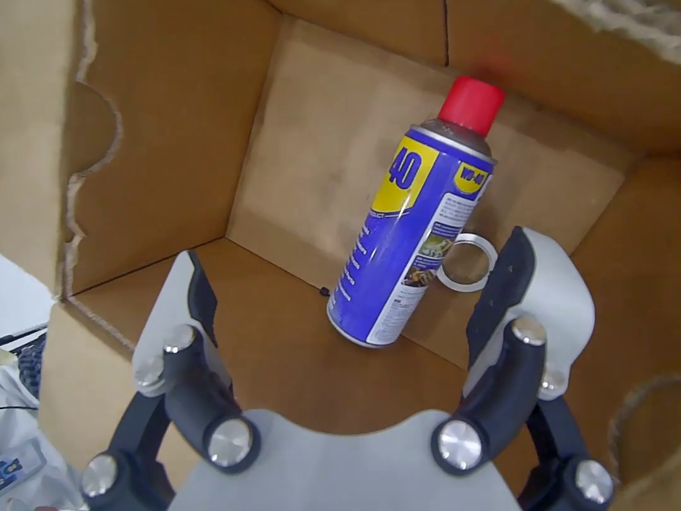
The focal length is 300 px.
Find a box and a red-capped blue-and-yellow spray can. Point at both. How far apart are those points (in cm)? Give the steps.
Box: at (172, 104), depth ≈ 19.1 cm
Red-capped blue-and-yellow spray can: at (400, 230), depth ≈ 19.2 cm
Offset in the image plane ≈ 16.8 cm
Depth offset = 19.2 - 19.1 = 0.1 cm
Straight-line distance = √(offset in the image plane² + depth offset²) = √(16.8² + 0.1²) = 16.8 cm
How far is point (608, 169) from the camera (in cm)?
19.7
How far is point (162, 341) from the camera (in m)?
0.084
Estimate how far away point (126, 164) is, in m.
0.183
